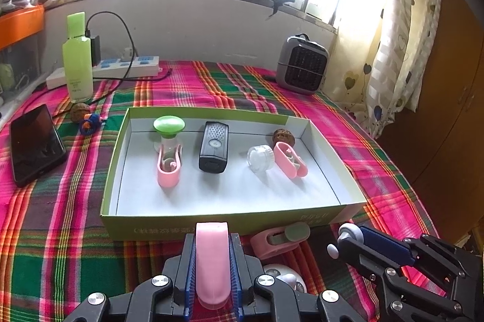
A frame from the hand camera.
How long is it, the pink clip at pixel (286, 157)? Reply in plain English.
The physical length of the pink clip at pixel (286, 157) comes to roughly 1.9 inches.
Taking depth into account, what's the distance between the green bottle at pixel (77, 54) and the black phone at pixel (37, 149)? Reply in plain English.
distance from the green bottle at pixel (77, 54) to the black phone at pixel (37, 149) is roughly 6.4 inches
